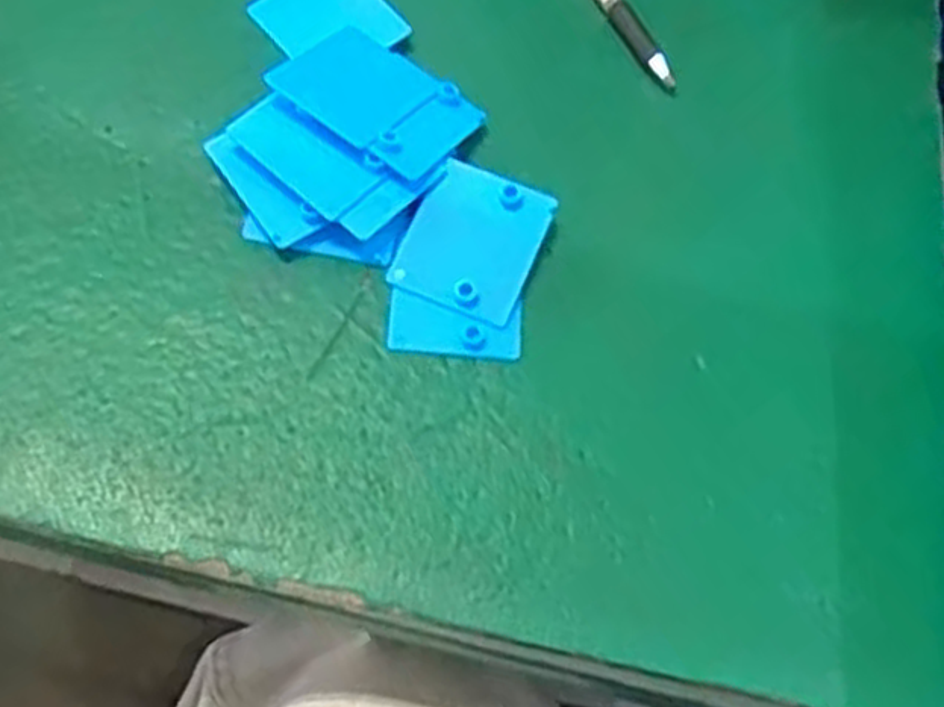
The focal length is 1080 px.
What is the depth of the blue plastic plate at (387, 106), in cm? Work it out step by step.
Edge pixels: (300, 54), (454, 150)
True size ≈ 7.8 cm
Apparent size = √((454 − 300)² + (150 − 54)²) = 181 px
Depth = focal length × true size ÷ apparent size = 1080 × 7.8 ÷ 181 = 46.5 cm
